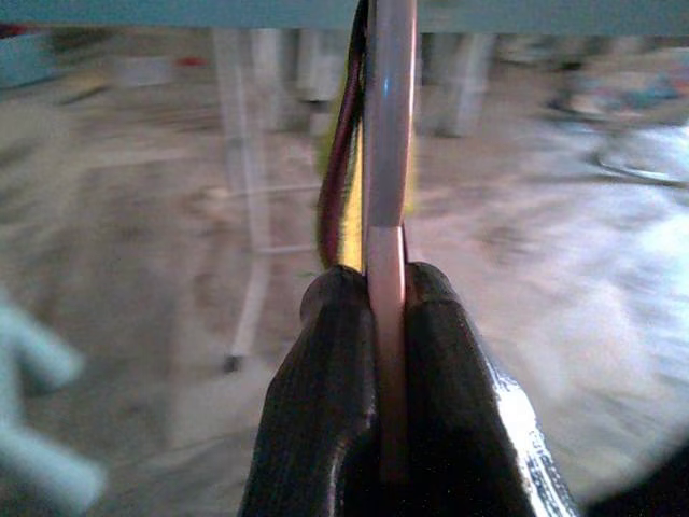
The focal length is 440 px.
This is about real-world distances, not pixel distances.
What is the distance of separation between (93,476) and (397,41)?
946 mm

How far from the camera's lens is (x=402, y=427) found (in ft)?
0.227

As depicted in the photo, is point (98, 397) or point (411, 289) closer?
point (411, 289)

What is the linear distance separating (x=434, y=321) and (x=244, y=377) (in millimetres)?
891

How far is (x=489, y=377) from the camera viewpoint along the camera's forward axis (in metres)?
0.061

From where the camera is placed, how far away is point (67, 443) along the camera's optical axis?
0.820 meters

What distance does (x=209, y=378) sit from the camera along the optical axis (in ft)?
2.928

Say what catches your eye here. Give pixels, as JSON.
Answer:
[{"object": "pale pink hanger", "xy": [388, 162]}]

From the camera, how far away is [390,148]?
79mm

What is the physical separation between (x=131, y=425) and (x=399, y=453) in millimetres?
923

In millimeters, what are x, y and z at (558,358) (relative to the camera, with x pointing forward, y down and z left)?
(958, 236, -476)

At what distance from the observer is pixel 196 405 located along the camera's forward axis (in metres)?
0.860

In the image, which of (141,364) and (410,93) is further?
(141,364)

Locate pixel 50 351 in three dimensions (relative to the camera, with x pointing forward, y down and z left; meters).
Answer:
(0.826, 0.191, 0.559)

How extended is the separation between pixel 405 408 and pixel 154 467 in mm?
895

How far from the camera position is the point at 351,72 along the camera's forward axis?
10.4 centimetres

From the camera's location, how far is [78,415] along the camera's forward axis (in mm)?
844

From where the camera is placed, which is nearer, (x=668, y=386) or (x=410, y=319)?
(x=410, y=319)
